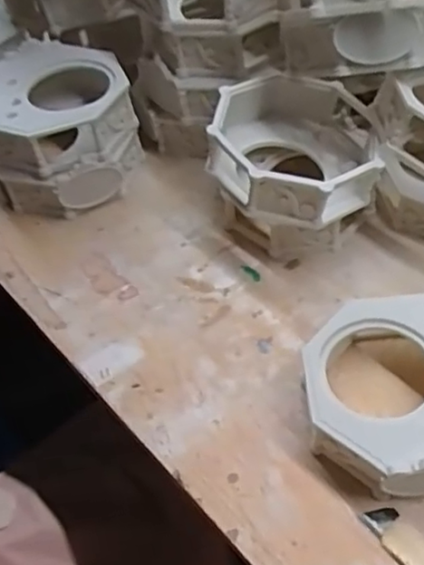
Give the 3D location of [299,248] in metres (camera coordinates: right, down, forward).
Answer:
(0.065, -0.025, 0.458)

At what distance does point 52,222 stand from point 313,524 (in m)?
0.32

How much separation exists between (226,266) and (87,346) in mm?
115

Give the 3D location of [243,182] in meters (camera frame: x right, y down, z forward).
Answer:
(0.023, -0.071, 0.453)

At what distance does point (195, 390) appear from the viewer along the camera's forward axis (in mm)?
393

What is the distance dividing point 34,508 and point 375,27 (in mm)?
454

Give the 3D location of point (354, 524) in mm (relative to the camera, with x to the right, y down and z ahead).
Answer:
(78, 134, 324)

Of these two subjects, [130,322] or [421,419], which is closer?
[421,419]

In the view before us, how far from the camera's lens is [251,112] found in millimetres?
478

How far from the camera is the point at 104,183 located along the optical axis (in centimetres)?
50.5

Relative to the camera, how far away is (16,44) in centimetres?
56.0

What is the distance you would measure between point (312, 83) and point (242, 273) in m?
0.15

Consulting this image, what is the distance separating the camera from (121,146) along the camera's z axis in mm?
519

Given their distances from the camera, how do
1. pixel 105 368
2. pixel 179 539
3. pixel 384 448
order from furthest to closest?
1. pixel 179 539
2. pixel 105 368
3. pixel 384 448

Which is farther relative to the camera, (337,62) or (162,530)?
(162,530)

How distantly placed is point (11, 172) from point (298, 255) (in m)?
0.23

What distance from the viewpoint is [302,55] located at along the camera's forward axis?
42.2 centimetres

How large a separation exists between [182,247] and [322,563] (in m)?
0.26

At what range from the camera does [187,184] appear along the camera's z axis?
53.0 cm

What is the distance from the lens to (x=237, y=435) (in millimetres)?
367

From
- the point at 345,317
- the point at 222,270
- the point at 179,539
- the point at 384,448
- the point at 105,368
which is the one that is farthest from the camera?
the point at 179,539

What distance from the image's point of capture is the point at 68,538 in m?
0.51
